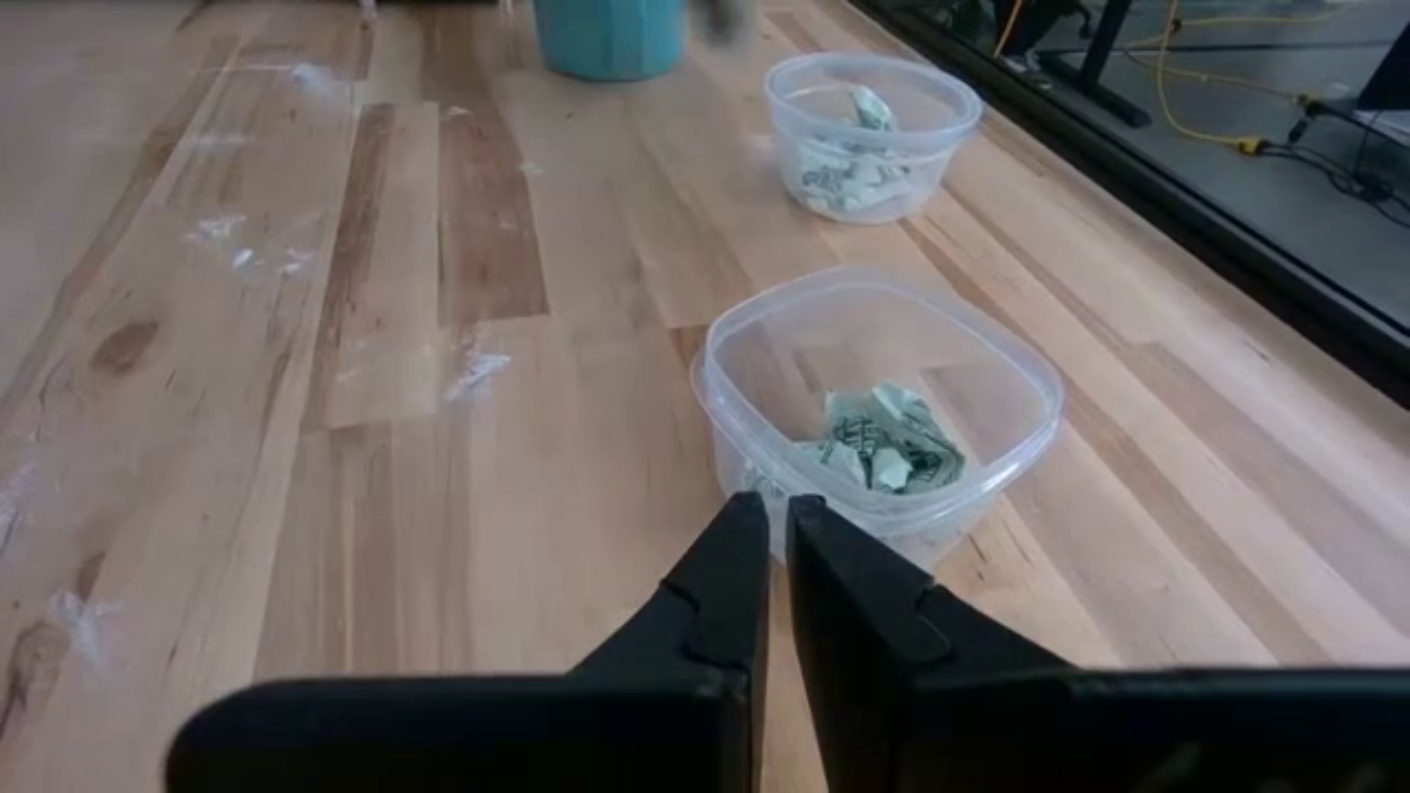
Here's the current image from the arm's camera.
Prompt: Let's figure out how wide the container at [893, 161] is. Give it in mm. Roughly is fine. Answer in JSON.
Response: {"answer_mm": 88}

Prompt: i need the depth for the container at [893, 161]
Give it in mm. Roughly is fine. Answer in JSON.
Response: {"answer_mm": 329}

